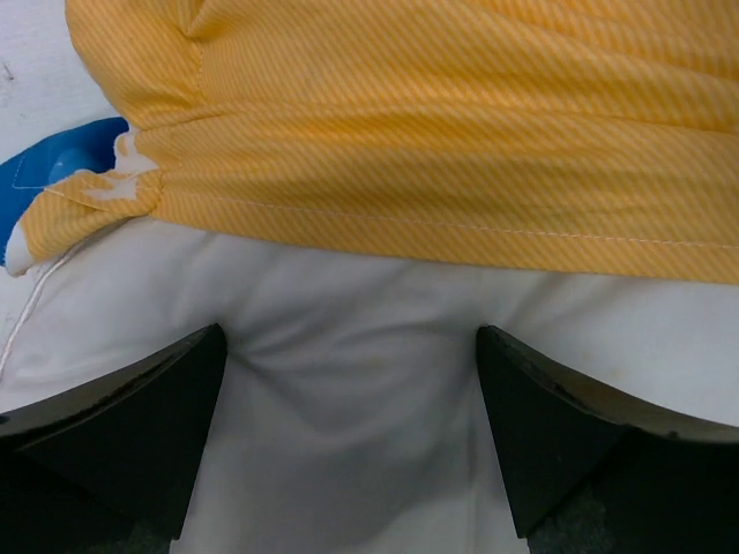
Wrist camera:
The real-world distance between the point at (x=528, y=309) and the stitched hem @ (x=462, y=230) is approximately 3 cm.
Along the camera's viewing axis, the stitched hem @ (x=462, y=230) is 14 cm out.
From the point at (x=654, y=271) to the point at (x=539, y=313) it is 4 cm.
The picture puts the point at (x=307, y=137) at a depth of 14 cm.
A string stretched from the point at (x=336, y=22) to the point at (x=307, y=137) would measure 3 cm.
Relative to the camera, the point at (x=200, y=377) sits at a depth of 13 cm.
